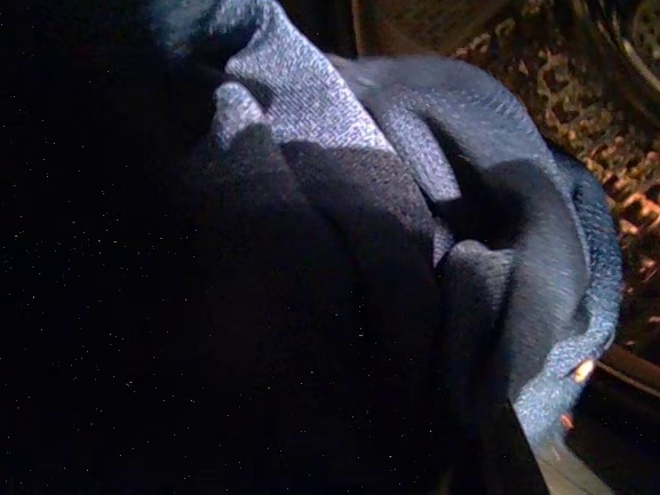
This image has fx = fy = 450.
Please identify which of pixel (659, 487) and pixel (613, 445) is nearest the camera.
pixel (659, 487)
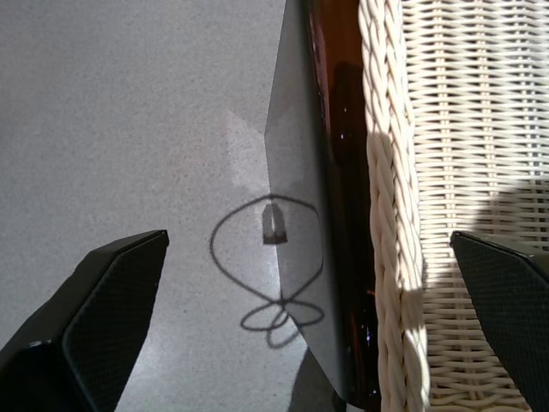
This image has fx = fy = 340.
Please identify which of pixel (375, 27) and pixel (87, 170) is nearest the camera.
pixel (375, 27)
